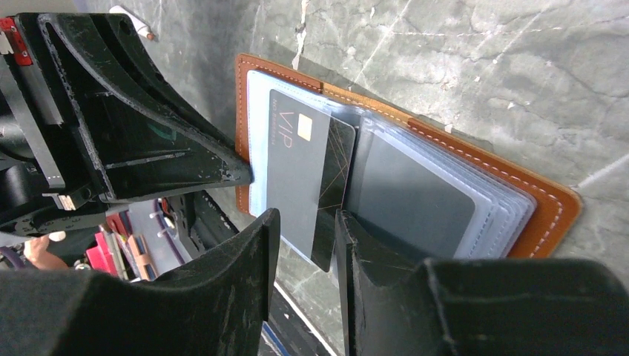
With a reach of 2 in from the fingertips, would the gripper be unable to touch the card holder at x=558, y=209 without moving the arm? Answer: Yes.
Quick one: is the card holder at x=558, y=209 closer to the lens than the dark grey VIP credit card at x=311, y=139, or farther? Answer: closer
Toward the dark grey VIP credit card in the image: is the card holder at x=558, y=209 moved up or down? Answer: up
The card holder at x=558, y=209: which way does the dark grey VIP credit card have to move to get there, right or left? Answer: right
